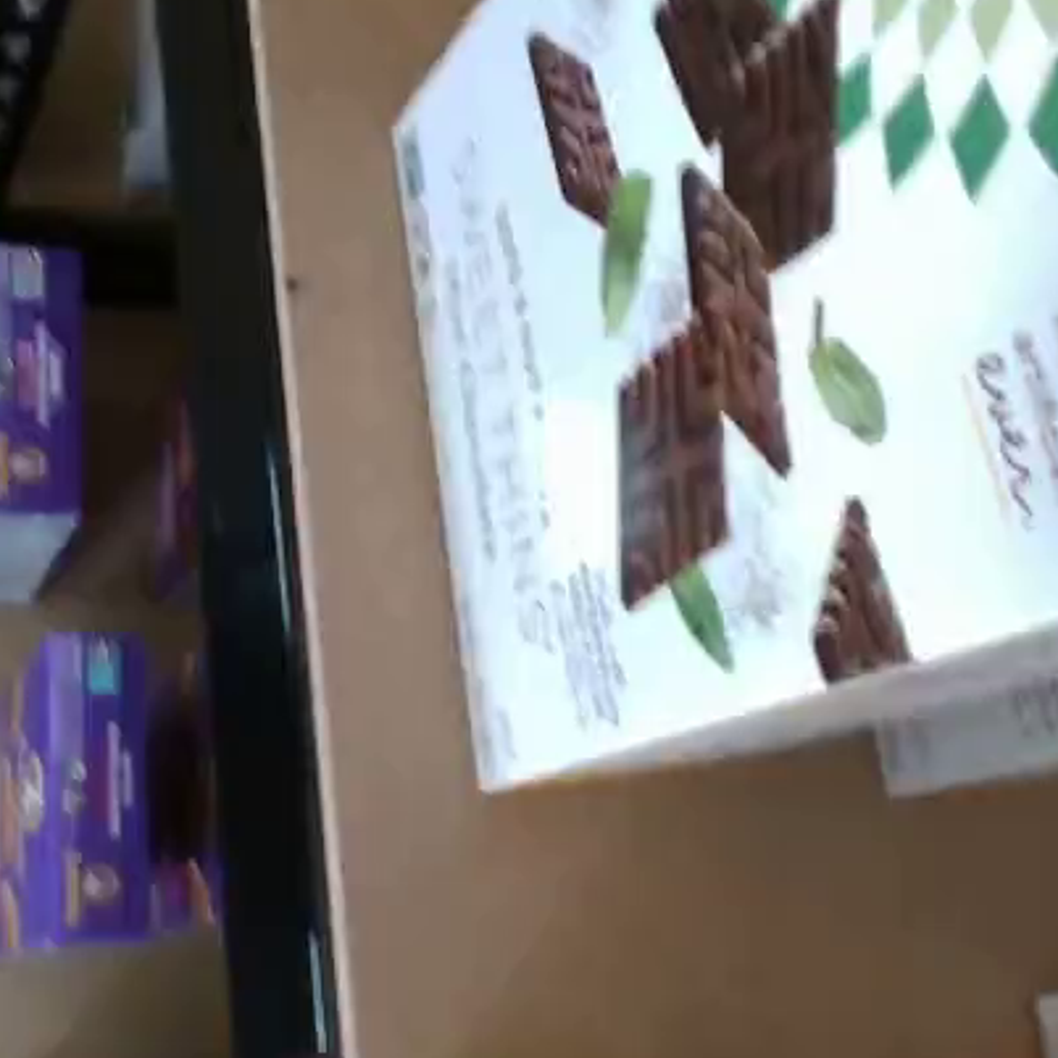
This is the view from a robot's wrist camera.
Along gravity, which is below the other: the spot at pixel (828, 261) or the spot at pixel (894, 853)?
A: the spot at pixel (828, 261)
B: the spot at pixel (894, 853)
B: the spot at pixel (894, 853)
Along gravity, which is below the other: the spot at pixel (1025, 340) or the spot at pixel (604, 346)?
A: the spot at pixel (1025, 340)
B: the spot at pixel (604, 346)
B: the spot at pixel (604, 346)
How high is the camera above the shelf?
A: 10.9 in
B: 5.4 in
A: 10.9 in
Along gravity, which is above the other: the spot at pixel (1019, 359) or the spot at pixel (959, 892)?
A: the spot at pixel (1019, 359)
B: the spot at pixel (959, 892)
A: the spot at pixel (1019, 359)
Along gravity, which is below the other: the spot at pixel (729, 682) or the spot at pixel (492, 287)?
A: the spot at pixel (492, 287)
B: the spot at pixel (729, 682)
A: the spot at pixel (492, 287)
